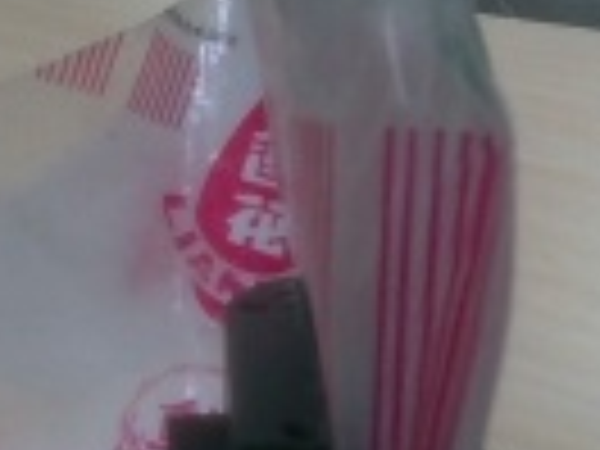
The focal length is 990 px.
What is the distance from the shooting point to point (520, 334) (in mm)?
298

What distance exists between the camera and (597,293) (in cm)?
31.1

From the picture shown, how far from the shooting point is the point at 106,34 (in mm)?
515

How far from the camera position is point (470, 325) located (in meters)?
0.07

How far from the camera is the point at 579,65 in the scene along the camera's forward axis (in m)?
0.44

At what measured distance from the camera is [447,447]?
7.0 cm

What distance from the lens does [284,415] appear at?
0.08 meters

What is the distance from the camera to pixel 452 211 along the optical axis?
0.07 meters

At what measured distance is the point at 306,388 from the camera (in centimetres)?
8.8
